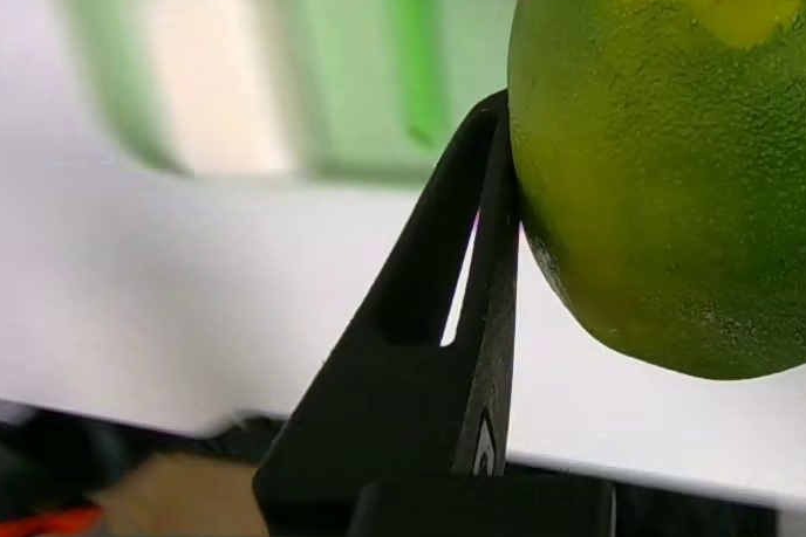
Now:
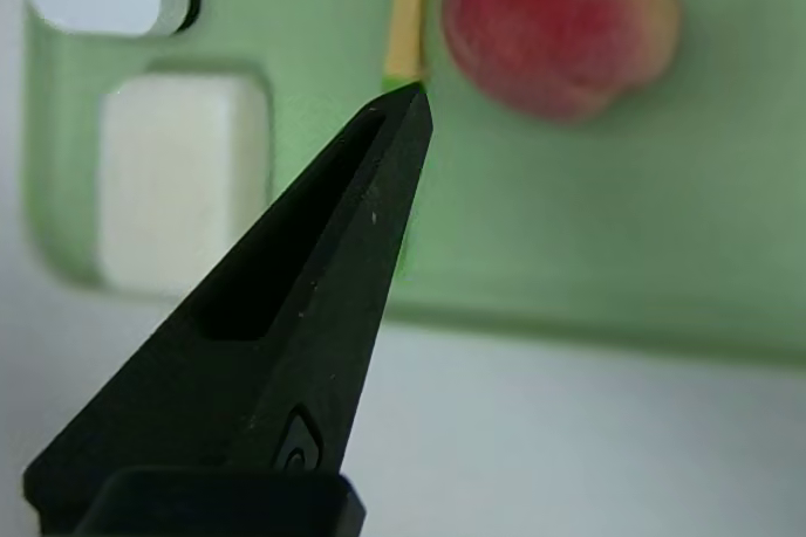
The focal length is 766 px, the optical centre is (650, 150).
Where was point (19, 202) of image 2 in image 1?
[86, 98]
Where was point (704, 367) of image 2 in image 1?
hidden
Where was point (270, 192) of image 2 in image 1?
[301, 72]
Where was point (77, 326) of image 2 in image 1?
[169, 204]
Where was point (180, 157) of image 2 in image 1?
[208, 51]
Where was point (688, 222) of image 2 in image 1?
hidden
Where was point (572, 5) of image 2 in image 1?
out of view
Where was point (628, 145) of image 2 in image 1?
out of view
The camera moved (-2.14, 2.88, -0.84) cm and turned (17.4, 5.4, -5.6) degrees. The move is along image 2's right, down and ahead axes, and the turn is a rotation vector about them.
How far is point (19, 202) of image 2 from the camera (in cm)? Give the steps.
In image 1: (86, 98)
Lens distortion: too large to triangulate
Depth by eye ≈ 33.1 cm
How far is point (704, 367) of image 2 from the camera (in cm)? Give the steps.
In image 1: hidden, so can't triangulate
Depth by eye ≈ 27.7 cm
